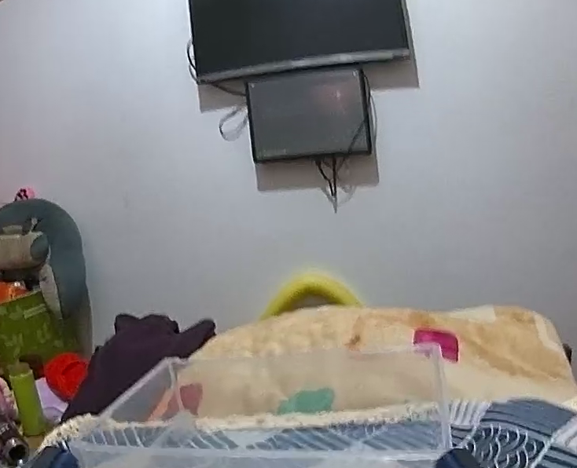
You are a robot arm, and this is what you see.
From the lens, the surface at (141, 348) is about 0.92 meters away.
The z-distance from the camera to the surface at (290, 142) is 1.59 meters.
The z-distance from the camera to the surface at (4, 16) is 1.82 meters.
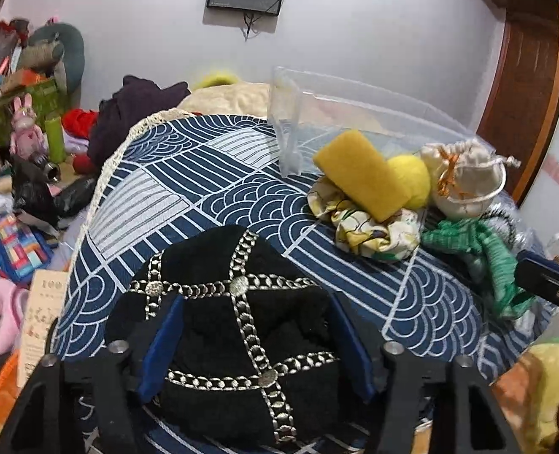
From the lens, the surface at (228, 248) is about 0.12 meters away.
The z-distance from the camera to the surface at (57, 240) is 0.40 meters.
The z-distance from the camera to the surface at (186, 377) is 0.08 meters.
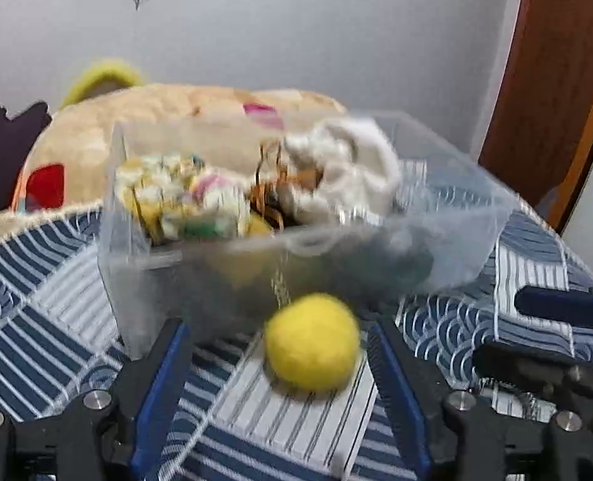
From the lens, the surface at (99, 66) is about 1.21 meters away.
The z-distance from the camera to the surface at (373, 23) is 1.56 meters.
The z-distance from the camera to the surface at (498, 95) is 2.05 meters.
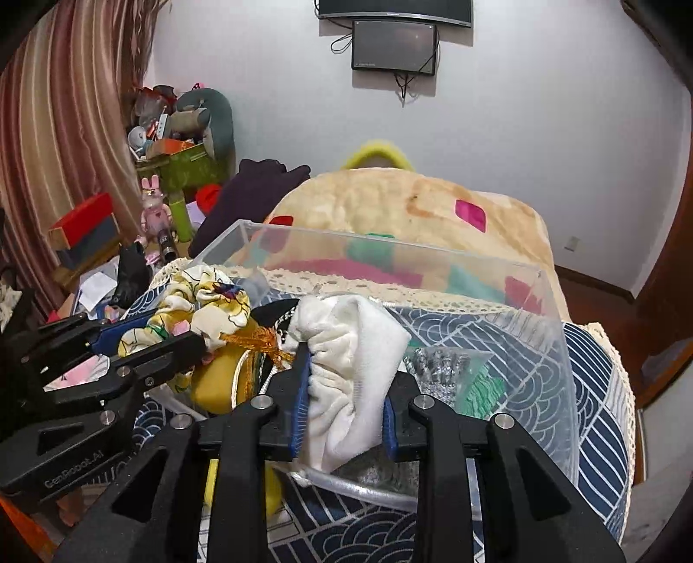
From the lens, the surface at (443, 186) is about 0.63 meters away.
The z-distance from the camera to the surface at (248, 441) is 0.06 meters.
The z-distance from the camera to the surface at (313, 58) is 1.00 meters.
